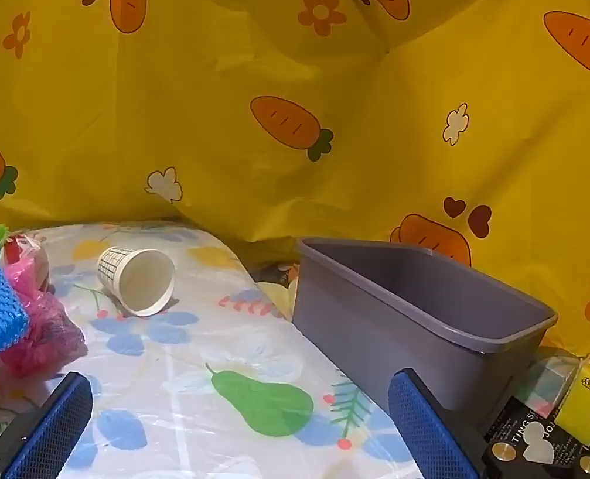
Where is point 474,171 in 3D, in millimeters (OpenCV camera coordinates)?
(274, -106, 493)

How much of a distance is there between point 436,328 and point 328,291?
0.119 m

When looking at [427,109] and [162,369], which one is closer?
[162,369]

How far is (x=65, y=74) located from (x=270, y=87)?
34.1 cm

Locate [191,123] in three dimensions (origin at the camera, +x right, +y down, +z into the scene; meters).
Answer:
(-0.160, -0.190, 0.544)

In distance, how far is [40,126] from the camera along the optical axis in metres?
0.433

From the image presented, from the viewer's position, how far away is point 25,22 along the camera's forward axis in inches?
14.81

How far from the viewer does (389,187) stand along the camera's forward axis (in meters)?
0.648

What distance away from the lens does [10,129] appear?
0.434 meters

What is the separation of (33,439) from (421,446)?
9.6 cm

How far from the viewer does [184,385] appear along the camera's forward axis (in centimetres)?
25.2

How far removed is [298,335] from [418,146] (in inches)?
16.16

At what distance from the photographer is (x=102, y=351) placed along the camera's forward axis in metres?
0.270

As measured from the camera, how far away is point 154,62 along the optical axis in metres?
0.458

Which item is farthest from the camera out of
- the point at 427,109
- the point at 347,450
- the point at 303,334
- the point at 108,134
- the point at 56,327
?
the point at 427,109

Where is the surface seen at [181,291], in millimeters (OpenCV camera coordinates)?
(-128, 59, 393)

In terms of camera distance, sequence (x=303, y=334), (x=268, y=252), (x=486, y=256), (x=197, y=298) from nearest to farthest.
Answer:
(x=303, y=334), (x=197, y=298), (x=486, y=256), (x=268, y=252)

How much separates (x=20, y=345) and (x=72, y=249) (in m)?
0.288

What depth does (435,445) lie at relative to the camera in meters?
0.073

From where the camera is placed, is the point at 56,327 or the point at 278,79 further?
the point at 278,79

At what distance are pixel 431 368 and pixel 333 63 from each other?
1.840 feet

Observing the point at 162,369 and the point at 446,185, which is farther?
the point at 446,185

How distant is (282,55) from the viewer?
1.924 ft
